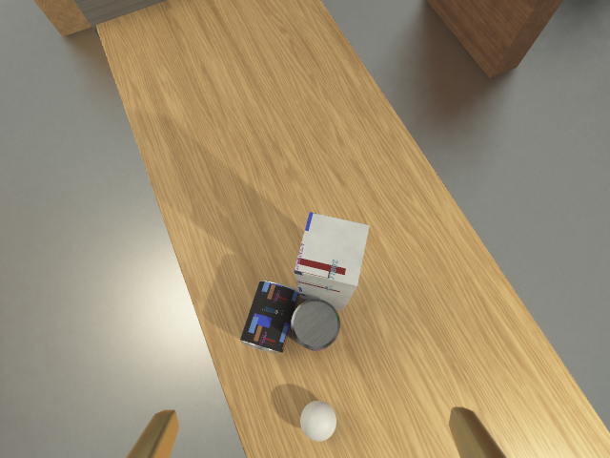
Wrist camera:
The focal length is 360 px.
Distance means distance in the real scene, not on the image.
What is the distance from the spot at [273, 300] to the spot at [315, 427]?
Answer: 20.0 centimeters
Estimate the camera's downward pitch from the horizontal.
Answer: 70 deg
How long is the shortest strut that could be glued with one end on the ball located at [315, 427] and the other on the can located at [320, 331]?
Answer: 7.6 centimeters
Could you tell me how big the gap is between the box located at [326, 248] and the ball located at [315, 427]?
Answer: 14.9 centimeters
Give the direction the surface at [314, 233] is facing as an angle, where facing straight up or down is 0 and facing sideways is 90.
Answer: 0 deg
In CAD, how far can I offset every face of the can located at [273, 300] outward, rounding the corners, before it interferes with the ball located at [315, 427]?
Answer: 8.7 centimeters
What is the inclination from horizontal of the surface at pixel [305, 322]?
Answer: 0 deg
